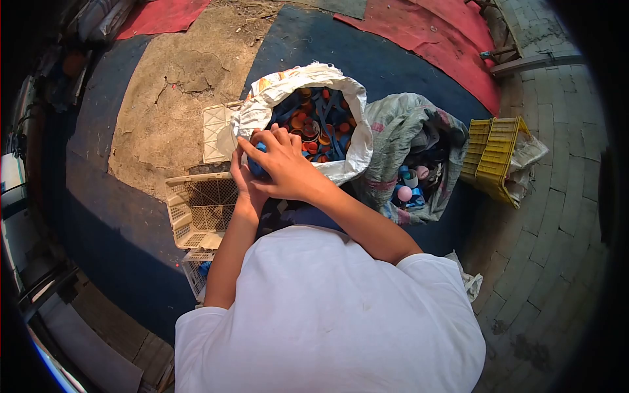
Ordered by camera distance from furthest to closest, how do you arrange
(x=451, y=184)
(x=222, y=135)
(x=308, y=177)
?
(x=451, y=184) → (x=222, y=135) → (x=308, y=177)

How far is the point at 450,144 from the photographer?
27.70 inches

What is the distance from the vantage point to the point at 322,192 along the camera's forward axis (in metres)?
0.332

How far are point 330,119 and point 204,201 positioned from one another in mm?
782

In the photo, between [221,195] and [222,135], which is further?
[221,195]

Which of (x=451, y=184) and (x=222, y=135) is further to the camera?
(x=451, y=184)

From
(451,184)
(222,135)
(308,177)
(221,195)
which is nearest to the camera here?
(308,177)

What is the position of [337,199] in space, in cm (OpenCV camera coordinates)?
(4.9, 0.4, 33.6)

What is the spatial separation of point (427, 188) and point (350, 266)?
75.1 cm

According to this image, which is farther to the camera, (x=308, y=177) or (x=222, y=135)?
(x=222, y=135)

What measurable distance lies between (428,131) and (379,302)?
0.705 metres

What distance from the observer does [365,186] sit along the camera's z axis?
2.372ft

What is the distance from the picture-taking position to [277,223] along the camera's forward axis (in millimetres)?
497

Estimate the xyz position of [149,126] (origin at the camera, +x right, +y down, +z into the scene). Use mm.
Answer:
(-1331, -597, 1218)

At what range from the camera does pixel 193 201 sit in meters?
0.975

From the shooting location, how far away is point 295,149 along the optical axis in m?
0.356

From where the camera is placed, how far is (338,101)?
51.9cm

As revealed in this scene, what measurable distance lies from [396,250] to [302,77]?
1.439ft

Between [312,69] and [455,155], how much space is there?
0.694 m

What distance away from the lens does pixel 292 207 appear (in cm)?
58.0

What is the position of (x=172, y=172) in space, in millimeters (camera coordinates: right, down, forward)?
(-1081, -199, 1332)

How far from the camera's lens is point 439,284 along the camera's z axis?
233 millimetres

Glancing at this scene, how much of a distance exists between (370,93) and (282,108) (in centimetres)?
107.9
